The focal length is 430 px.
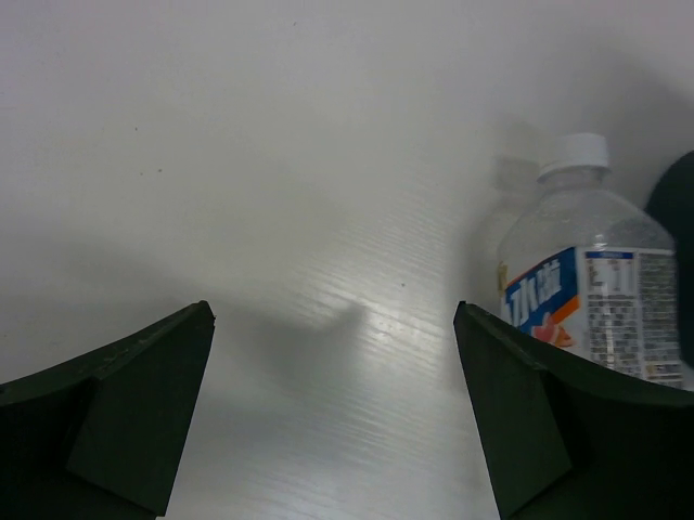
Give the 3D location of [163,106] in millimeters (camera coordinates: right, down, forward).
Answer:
(-85, -69, 190)

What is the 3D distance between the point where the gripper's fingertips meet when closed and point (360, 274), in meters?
0.059

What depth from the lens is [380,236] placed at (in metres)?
0.210

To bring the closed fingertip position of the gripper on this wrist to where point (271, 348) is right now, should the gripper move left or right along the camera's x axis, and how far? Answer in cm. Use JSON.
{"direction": "left", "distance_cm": 2.9}

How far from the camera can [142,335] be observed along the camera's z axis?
111 millimetres

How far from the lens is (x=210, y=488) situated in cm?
17.8

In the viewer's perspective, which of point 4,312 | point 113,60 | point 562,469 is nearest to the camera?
point 562,469

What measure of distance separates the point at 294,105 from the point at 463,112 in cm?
9.3

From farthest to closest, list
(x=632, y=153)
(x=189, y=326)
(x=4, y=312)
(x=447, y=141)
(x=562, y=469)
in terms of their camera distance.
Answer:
1. (x=632, y=153)
2. (x=447, y=141)
3. (x=4, y=312)
4. (x=189, y=326)
5. (x=562, y=469)

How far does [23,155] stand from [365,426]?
18.8cm

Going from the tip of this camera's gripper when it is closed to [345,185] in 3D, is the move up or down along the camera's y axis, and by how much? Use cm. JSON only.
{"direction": "up", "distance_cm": 5.5}

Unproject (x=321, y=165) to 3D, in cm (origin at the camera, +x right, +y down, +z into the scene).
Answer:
(-1.4, -4.6, 20.7)

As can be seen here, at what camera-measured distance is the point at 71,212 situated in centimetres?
17.6

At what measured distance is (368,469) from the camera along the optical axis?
0.196 m

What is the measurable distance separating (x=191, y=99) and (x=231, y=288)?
89mm

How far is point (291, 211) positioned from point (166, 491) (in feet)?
0.406

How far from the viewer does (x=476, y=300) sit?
221mm

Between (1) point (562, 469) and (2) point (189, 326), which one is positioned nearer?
(1) point (562, 469)

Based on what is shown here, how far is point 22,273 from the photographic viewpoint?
169 mm

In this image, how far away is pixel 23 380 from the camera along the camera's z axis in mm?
83

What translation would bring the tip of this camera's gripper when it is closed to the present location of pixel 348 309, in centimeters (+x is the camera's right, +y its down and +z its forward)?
(0.6, 0.5, 5.3)

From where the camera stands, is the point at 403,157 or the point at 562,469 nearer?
the point at 562,469

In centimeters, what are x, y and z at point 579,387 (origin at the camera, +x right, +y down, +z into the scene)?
(4.0, 2.2, 7.4)

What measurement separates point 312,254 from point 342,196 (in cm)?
3.2

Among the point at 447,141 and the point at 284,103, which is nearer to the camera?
the point at 284,103

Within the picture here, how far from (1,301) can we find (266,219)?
109mm

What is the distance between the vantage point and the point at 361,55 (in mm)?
219
